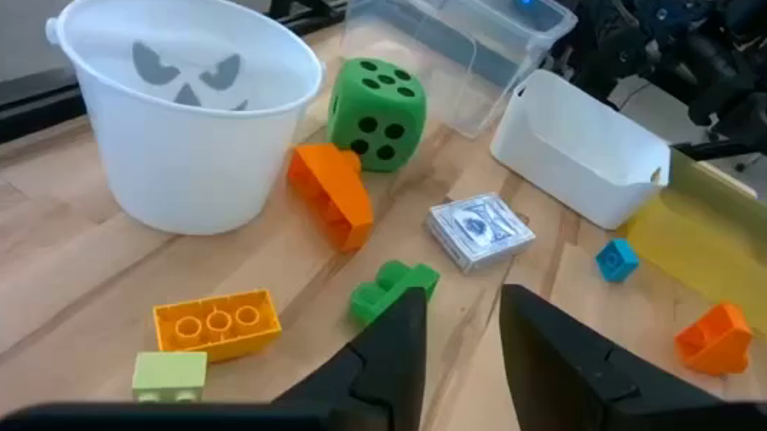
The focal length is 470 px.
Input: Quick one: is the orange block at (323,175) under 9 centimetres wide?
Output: Yes.
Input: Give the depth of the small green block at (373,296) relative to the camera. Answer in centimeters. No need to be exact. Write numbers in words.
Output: Thirty-two centimetres.
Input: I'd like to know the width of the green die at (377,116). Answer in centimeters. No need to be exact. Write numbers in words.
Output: Eight centimetres.
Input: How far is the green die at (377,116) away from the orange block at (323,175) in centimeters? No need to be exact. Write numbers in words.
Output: Eight centimetres.
